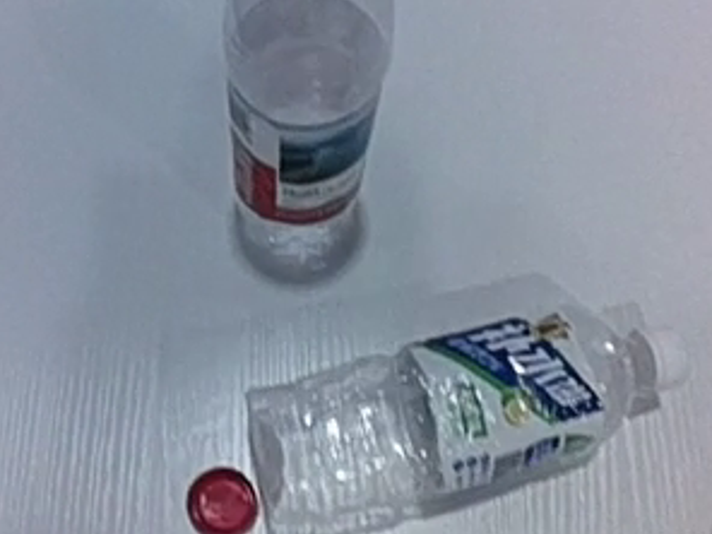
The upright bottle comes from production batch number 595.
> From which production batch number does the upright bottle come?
Batch number 595
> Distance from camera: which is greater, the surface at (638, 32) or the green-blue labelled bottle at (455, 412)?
surface at (638, 32)
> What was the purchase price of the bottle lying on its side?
The purchase price cannot be determined from the photo.
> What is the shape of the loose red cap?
Round
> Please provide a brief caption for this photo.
Two clear plastic bottles and a loose red cap
